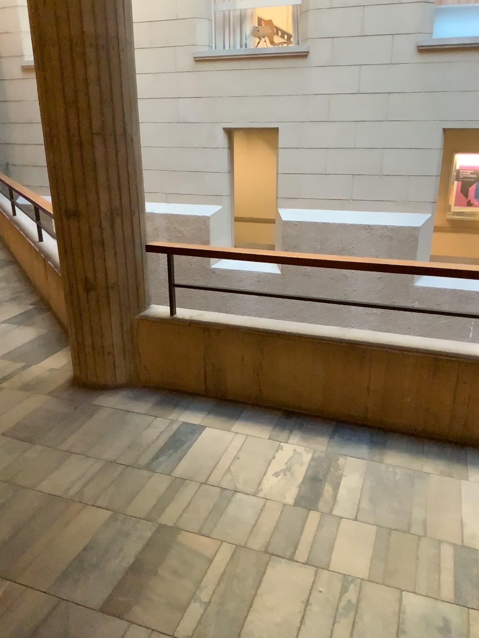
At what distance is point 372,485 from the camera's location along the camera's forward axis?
2459mm

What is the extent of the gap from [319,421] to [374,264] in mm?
938

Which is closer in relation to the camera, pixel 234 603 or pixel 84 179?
pixel 234 603

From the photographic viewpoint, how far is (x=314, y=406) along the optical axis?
305cm

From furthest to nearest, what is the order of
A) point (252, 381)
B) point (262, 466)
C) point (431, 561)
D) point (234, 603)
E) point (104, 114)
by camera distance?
point (252, 381)
point (104, 114)
point (262, 466)
point (431, 561)
point (234, 603)

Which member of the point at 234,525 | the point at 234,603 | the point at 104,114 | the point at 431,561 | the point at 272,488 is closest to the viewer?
the point at 234,603

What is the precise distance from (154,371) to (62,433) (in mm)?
706

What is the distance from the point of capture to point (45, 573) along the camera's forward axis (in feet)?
6.52

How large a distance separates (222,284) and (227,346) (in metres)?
0.37

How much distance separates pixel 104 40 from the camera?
2732 millimetres

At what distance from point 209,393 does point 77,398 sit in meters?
0.81

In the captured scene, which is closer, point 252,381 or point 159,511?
point 159,511

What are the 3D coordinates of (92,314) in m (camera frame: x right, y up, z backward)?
(-0.87, -0.01, -3.17)

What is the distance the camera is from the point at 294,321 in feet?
10.0

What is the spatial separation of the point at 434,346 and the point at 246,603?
5.08 feet

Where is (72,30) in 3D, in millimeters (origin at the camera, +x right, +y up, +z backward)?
(-843, 1433, -2686)

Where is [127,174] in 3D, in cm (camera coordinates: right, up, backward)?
(-63, 79, -302)

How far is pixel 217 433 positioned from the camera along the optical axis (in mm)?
2891

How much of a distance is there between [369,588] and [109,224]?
224 centimetres

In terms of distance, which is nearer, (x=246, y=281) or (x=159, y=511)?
(x=159, y=511)

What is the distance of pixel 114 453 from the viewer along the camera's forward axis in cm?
271

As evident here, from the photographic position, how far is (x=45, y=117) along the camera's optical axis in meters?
2.88

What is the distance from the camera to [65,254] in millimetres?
3160
